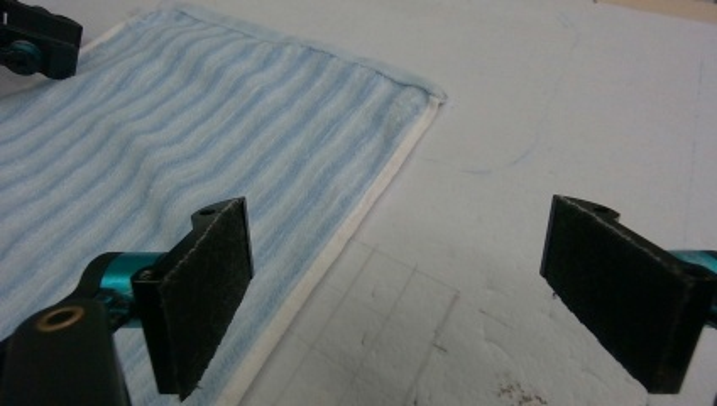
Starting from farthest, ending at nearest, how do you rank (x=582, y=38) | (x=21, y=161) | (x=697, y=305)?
(x=582, y=38) → (x=21, y=161) → (x=697, y=305)

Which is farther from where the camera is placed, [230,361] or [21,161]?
[21,161]

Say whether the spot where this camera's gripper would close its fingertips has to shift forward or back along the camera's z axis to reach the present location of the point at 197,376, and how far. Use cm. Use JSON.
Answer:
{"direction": "back", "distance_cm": 4.1}

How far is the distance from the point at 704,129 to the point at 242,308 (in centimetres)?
24.5

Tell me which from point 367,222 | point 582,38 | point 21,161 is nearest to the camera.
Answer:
point 367,222

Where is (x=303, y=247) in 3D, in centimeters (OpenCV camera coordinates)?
(-2.4, 2.0, 16.5)

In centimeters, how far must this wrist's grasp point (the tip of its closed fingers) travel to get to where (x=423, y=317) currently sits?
5.2

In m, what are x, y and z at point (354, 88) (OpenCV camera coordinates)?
(-0.002, -0.071, 0.226)

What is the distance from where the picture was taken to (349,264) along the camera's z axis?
160 mm

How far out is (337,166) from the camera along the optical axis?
191 mm

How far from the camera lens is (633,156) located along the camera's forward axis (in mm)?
183

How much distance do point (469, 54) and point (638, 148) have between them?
11.2 centimetres

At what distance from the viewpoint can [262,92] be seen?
0.230 metres

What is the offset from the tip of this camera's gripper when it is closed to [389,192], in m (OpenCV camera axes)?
(0.007, -0.014, 0.068)

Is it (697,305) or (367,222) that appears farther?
(367,222)

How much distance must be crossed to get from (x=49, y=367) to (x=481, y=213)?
15.7 centimetres

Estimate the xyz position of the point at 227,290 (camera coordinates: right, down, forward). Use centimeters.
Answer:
(-3.1, 2.1, 8.8)

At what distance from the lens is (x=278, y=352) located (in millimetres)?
140

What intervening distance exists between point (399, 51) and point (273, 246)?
160 millimetres

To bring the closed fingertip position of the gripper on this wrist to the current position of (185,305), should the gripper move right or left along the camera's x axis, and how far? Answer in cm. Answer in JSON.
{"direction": "left", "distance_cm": 4.1}

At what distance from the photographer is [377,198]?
17.8 centimetres

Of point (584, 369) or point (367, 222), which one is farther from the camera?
point (367, 222)

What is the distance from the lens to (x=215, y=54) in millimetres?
258

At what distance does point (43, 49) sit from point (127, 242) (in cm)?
16.0

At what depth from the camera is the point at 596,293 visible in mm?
82

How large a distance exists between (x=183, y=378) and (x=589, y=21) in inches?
12.31

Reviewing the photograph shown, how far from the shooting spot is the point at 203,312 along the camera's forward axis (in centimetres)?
7.5
